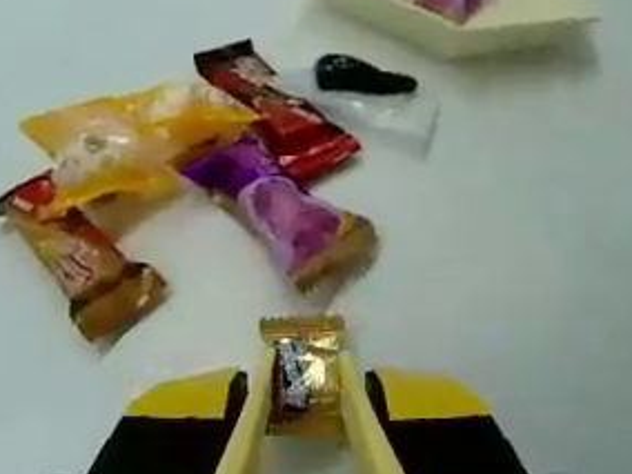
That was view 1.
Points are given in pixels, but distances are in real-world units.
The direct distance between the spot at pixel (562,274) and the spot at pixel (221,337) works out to 5.4 inches.
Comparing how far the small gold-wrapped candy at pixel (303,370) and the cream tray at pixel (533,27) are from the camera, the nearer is the small gold-wrapped candy.
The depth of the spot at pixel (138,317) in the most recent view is 6.4 inches.
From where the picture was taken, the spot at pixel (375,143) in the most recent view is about 8.4 inches away.
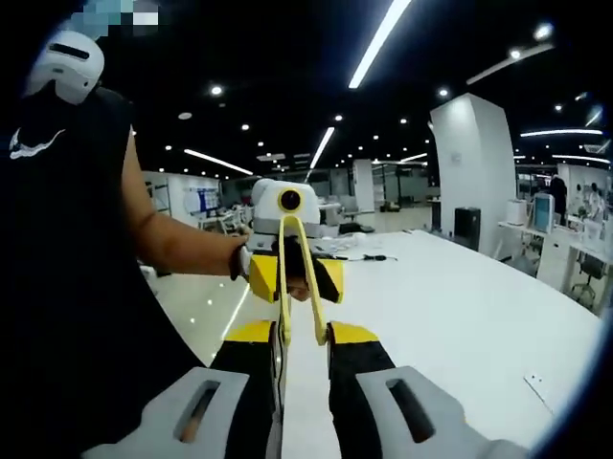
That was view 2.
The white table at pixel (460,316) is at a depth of 19.3 inches.
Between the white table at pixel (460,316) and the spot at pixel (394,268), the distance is 20.0 inches.
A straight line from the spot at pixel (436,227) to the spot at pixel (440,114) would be 79.0 inches long.
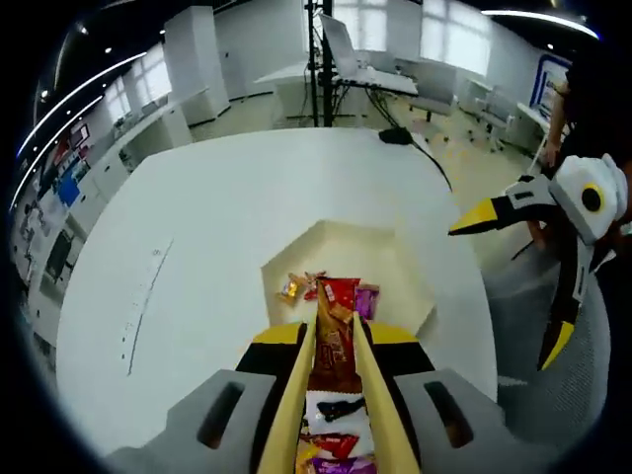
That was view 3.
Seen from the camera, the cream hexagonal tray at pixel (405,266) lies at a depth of 10.6 inches.
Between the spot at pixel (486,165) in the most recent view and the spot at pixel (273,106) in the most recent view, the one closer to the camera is the spot at pixel (486,165) in the most recent view.
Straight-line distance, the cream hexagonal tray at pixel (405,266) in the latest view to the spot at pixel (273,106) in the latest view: 149.2 inches.
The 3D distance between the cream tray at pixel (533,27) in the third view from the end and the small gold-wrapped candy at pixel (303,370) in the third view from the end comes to 8.8 inches.
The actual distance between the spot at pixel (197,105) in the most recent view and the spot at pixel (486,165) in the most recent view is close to 181.9 inches.
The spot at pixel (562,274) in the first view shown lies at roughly 6.9 inches from the camera.
